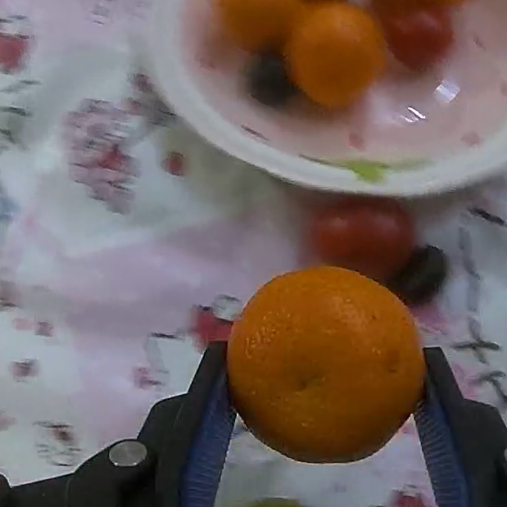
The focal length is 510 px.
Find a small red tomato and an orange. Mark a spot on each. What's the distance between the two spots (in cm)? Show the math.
Small red tomato: at (368, 236), depth ≈ 18.4 cm
Orange: at (327, 362), depth ≈ 9.8 cm
Difference in the image plane ≈ 2.9 cm
Depth difference = 18.4 - 9.8 = 8.6 cm
Total distance = √(difference in the image plane² + depth difference²) = √(2.9² + 8.6²) = 9.1 cm
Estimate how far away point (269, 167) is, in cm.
17.9
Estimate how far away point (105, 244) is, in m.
0.19
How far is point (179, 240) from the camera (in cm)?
19.4
